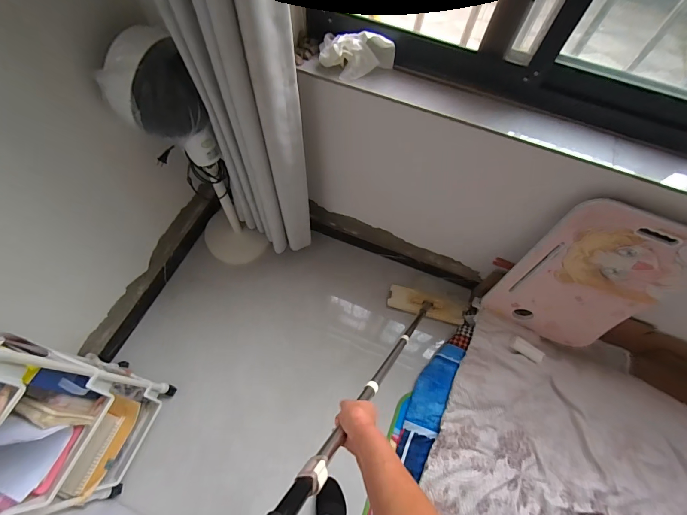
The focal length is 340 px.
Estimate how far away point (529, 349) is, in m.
1.198
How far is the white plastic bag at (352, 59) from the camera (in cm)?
81.2
